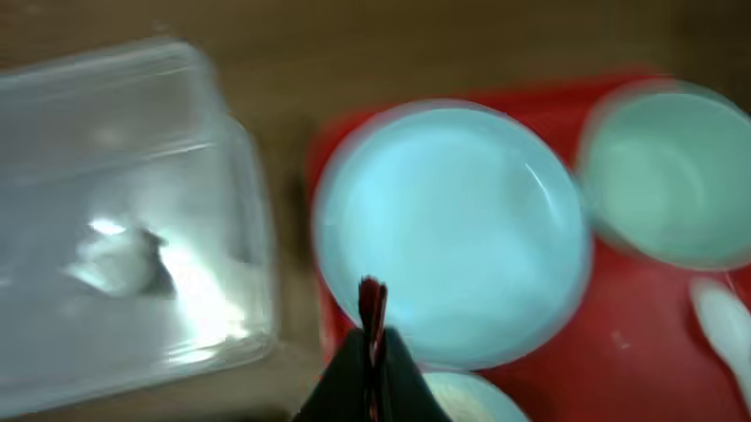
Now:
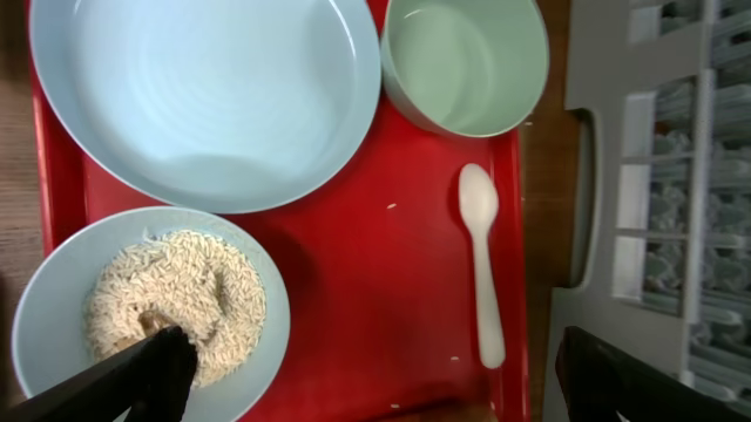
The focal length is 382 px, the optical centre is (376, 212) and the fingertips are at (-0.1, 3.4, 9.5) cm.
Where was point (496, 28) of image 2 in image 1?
[697, 146]
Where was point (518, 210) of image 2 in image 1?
out of view
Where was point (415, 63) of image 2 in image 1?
[613, 196]
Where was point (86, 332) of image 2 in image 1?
out of view
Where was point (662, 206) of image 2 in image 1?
out of view
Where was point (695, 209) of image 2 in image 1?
out of view
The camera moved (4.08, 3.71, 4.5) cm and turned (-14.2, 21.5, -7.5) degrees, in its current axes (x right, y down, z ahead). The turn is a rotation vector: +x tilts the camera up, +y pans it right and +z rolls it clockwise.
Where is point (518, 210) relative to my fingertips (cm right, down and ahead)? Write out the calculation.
Same point in image 1: out of view, so can't triangulate
Estimated depth ≈ 29.2 cm
Right of the camera = (x - centre x) · depth / focal length = (518 - 376) · 29.2 / 382 = 10.9 cm
Down from the camera = (y - centre y) · depth / focal length = (210 - 212) · 29.2 / 382 = -0.2 cm
Offset = (right, down, depth) - fingertips = (10.9, -0.2, 29.2) - (-0.1, 3.4, 9.5) = (11.0, -3.6, 19.7) cm
Would the fingertips close on that exact spot? no
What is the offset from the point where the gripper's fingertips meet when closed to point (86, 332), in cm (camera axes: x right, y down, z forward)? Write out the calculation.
Same point in image 1: out of view, so can't triangulate
Estimated depth ≈ 20.4 cm
Right of the camera ≈ -15.7 cm
Down from the camera ≈ 6.5 cm
Offset = (right, down, depth) - fingertips = (-15.7, 6.5, 20.4) - (-0.1, 3.4, 9.5) = (-15.6, 3.1, 10.9) cm
Would the fingertips close on that exact spot? no
